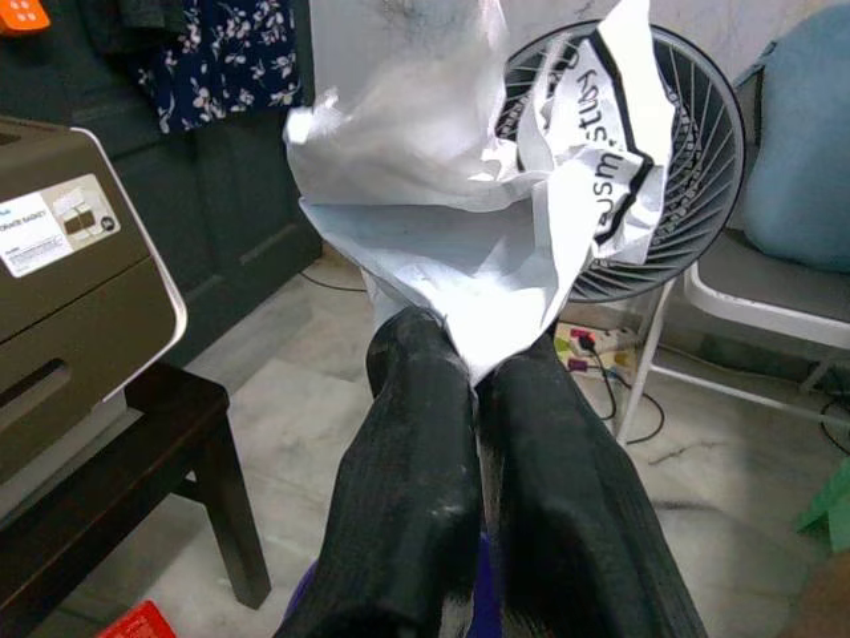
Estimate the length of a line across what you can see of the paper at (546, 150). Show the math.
True size ≈ 7.0 cm
Endpoints: (358, 262), (660, 84)
Apparent size = √((660 − 358)² + (262 − 84)²) = 351 px
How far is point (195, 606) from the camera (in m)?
0.819
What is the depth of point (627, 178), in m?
0.107
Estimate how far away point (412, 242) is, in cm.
10.4
